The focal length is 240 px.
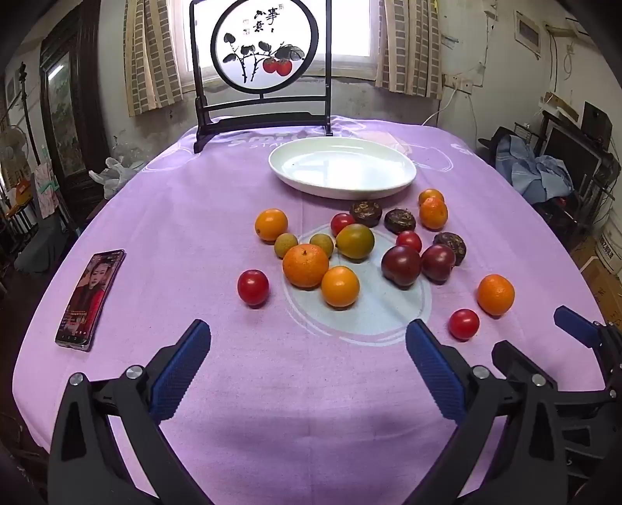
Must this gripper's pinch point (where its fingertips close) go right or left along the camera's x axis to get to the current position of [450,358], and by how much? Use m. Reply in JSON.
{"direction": "right", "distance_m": 0.055}

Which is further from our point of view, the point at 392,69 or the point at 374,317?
the point at 392,69

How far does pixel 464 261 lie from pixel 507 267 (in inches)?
2.94

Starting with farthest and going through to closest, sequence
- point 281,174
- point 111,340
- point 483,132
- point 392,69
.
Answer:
point 483,132
point 392,69
point 281,174
point 111,340

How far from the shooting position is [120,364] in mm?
164

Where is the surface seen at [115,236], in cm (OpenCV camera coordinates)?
(-31.0, -3.1, 29.5)

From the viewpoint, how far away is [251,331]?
20.1cm

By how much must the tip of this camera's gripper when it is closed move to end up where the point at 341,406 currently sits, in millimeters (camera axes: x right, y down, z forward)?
(26, 78, 22)

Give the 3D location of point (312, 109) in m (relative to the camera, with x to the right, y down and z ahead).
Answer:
(0.026, -0.755, 1.069)

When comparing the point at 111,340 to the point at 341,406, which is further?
the point at 111,340

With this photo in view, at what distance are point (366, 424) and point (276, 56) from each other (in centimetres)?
67.4

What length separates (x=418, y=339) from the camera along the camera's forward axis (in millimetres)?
97

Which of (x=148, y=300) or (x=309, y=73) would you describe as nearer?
(x=148, y=300)

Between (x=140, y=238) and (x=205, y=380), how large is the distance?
0.243m

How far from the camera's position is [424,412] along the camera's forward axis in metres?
0.141

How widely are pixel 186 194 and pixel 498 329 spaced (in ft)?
1.589

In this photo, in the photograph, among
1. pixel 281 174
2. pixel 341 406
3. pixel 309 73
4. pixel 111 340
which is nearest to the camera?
pixel 341 406

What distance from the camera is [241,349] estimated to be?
7.43 inches

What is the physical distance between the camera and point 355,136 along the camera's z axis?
54.5cm

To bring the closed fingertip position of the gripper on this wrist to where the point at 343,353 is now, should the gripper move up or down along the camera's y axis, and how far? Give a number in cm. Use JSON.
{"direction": "down", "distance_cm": 4.6}

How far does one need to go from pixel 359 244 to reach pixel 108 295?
1.022ft

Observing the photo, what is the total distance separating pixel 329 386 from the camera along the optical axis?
0.542ft

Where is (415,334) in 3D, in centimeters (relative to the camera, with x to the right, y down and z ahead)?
(5.1, 3.7, 10.0)

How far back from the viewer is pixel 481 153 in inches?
42.49

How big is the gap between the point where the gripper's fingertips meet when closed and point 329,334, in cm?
7.7

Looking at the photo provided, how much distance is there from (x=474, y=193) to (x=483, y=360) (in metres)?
0.337

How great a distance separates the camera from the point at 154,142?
111.3 centimetres
